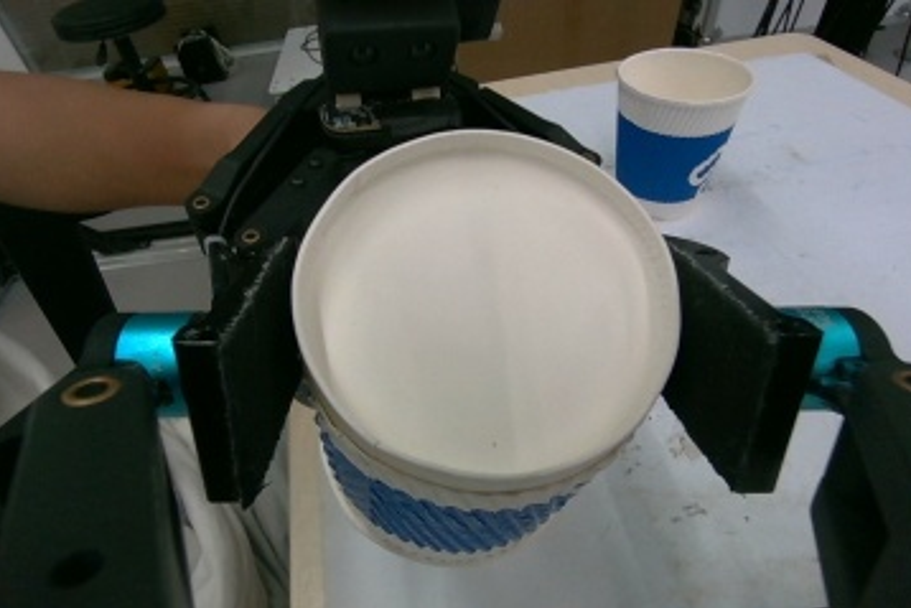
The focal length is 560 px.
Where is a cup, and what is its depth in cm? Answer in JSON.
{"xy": [683, 85], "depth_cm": 35.7}
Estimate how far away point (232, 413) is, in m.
0.073
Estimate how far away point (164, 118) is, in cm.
33.8
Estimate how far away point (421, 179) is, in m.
0.096
